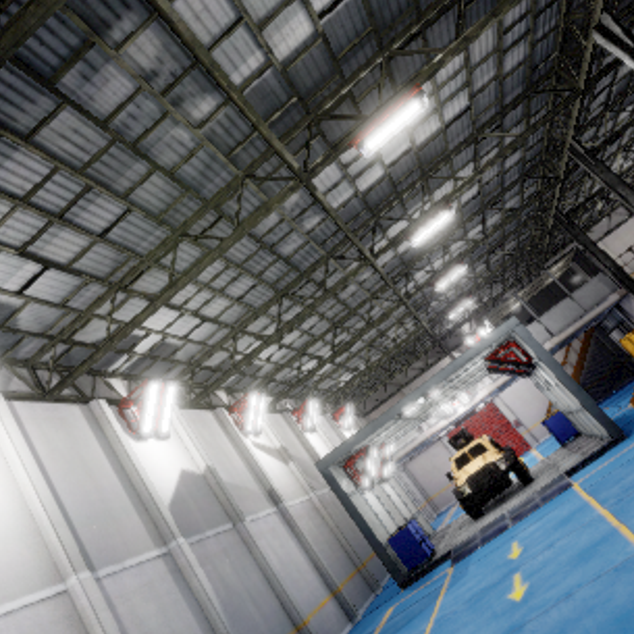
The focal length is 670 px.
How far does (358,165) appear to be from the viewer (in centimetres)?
1754

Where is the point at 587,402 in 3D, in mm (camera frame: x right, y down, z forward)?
(7622, 2382, 21317)

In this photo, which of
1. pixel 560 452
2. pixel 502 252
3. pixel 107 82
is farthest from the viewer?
pixel 502 252

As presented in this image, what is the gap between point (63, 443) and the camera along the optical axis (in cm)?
1392

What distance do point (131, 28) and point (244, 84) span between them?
3012 mm

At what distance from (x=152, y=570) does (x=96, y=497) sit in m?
1.90

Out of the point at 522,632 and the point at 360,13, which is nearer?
the point at 522,632

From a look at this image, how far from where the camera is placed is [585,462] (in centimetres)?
2116

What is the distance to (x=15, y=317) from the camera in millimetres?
12835

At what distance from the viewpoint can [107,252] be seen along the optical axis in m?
13.2

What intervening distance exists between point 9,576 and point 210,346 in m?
11.8

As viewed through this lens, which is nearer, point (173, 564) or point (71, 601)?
point (71, 601)

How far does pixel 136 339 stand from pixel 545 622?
11.8m

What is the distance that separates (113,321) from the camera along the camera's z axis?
51.6 ft

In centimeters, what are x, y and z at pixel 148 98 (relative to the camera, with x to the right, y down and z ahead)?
(-277, -358, 1034)

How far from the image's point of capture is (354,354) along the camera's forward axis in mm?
36208

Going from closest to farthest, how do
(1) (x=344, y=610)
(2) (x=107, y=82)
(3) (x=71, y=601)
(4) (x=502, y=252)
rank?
(2) (x=107, y=82) → (3) (x=71, y=601) → (1) (x=344, y=610) → (4) (x=502, y=252)

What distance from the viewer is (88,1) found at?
26.6 feet

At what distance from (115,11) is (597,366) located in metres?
45.0

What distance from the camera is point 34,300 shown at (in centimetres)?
1278

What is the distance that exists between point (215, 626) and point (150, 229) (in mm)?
8573

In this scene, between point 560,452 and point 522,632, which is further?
point 560,452

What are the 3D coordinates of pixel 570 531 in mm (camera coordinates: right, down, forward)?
(4562, 3937, 13760)
